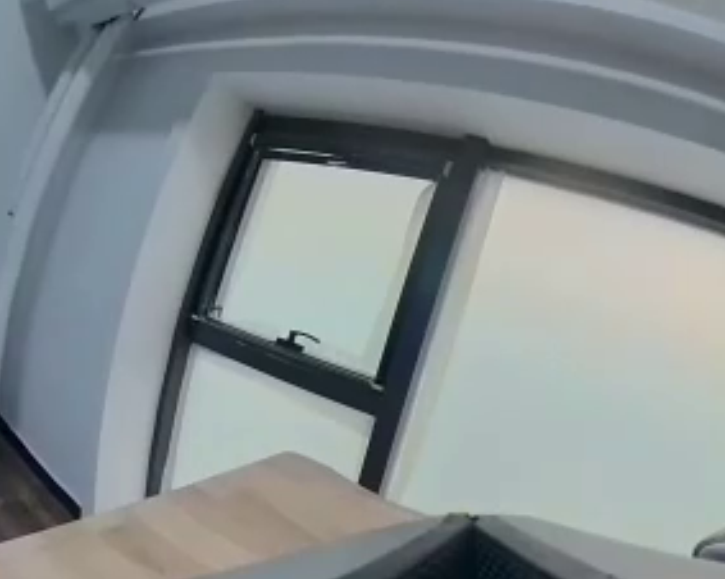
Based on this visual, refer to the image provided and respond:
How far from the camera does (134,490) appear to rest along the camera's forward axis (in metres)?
1.438

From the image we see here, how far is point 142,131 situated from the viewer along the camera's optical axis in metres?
1.498

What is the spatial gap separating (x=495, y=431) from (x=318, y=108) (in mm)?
1294

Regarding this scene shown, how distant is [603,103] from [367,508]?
3.706 ft

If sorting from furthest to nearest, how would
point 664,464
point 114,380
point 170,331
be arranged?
point 170,331
point 114,380
point 664,464

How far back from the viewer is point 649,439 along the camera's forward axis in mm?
890

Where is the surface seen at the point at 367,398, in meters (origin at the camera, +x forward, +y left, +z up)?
(1.201, -0.009, -0.342)

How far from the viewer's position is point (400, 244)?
51.97 inches

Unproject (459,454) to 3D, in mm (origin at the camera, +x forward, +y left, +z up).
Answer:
(1120, -291, -522)

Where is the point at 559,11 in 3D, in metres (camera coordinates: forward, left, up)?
(0.827, -0.470, 0.755)

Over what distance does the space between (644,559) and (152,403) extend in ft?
5.685

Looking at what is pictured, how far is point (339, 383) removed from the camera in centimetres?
125.5

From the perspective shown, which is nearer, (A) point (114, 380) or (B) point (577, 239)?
(B) point (577, 239)

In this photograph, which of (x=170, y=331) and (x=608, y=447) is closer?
(x=608, y=447)

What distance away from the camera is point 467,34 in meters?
1.010

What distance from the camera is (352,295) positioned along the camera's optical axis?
1365mm

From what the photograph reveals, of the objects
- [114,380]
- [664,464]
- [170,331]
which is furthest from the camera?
[170,331]

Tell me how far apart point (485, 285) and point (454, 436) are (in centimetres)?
49.8

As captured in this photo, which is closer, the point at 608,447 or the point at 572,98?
the point at 572,98

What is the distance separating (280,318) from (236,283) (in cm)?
26.8

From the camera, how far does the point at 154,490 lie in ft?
4.945

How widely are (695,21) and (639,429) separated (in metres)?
1.136

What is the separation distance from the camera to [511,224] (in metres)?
1.192
